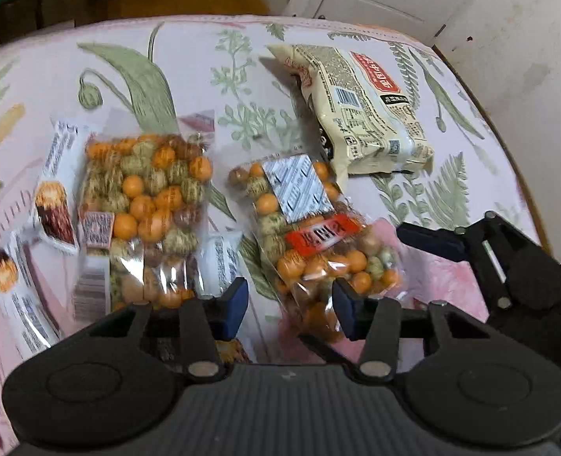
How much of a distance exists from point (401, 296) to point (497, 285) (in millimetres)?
94

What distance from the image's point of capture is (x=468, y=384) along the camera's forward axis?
1.87 inches

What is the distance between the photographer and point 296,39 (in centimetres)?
31.4

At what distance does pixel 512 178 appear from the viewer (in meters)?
0.355

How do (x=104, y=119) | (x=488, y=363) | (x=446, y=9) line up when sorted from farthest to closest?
(x=446, y=9) → (x=104, y=119) → (x=488, y=363)

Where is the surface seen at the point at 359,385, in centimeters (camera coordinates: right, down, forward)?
(1.7, 3.5, 5.6)

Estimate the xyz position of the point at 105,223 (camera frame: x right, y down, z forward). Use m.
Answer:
(-0.098, -0.001, 0.143)

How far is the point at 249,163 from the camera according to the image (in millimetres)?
211

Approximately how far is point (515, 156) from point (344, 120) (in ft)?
4.966

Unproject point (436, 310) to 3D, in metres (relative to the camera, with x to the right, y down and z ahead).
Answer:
(0.053, 0.029, 0.087)

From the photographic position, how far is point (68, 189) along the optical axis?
6.19 inches

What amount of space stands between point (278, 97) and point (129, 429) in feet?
0.903

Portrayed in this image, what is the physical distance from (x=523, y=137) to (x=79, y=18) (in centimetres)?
213.8

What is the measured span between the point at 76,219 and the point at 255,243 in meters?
0.127

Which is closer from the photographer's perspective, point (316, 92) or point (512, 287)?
point (512, 287)

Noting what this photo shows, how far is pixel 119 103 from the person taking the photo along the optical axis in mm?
211

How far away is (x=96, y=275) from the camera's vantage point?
13.2 centimetres

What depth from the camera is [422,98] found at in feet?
1.128

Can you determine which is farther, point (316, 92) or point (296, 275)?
point (316, 92)

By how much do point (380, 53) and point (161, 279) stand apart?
41.8 centimetres

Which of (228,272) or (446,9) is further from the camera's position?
(446,9)

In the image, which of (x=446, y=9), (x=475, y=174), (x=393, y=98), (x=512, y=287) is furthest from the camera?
(x=446, y=9)

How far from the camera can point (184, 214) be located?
16.4 centimetres
